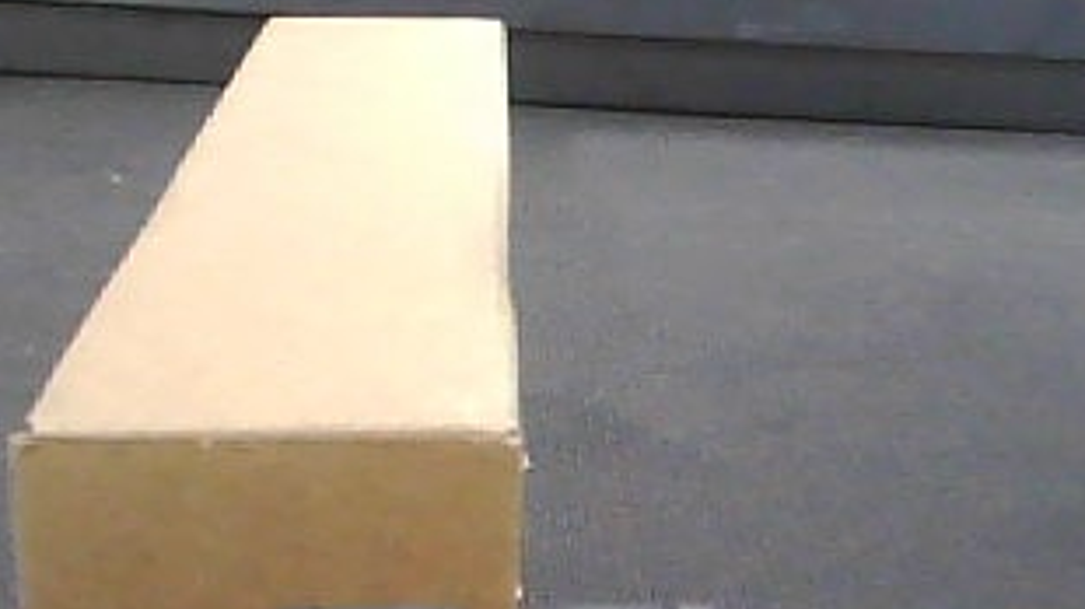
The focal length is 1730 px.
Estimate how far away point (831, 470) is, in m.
0.53
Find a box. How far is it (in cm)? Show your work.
Pixel: (271, 425)
Endpoints: (11, 460), (518, 437)
Size in the image = √((518 − 11)² + (460 − 437)²) = 508 px
True size ≈ 5.4 cm
Distance = focal length × true size ÷ size in the image = 1730 × 5.4 ÷ 508 = 18.4 cm
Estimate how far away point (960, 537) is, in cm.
49.4
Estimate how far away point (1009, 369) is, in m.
0.61
